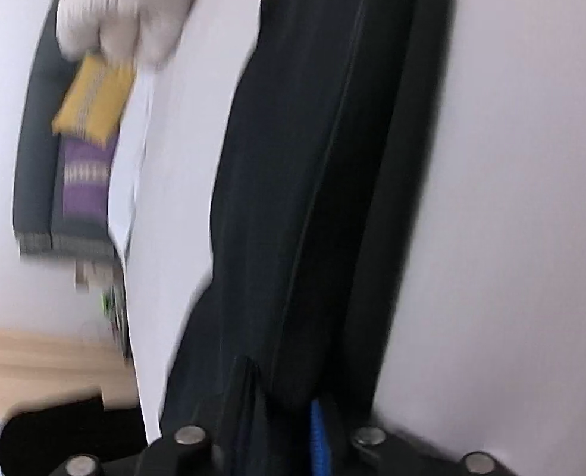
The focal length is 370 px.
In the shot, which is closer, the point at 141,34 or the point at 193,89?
the point at 193,89

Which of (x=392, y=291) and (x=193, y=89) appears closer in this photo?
(x=392, y=291)

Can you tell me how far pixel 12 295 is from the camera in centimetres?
190.3

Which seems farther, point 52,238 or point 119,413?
point 52,238

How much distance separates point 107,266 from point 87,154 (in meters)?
0.748

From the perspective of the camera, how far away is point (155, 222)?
824mm

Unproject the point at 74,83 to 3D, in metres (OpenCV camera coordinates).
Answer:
(-1.152, -0.858, 1.595)

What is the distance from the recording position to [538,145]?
83 mm

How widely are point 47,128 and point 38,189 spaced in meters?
0.358

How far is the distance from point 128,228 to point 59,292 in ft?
3.473

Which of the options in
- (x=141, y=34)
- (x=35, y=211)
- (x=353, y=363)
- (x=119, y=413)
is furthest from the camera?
(x=35, y=211)

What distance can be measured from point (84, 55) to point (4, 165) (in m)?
0.822

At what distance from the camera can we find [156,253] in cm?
76.2

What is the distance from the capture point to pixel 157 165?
908mm

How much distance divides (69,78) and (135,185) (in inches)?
35.72

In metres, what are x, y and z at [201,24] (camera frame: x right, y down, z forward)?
(-0.193, -0.475, 0.695)

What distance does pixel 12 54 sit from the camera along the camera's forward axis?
1504 millimetres

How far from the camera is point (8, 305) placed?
1.903 m

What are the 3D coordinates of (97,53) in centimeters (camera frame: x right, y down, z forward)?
(-104.0, -103.2, 161.3)

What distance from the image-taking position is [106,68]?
61.79 inches

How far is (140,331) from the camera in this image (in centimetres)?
94.1

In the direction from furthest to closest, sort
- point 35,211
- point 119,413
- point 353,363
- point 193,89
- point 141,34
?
point 35,211
point 119,413
point 141,34
point 193,89
point 353,363

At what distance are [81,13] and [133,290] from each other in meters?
0.915
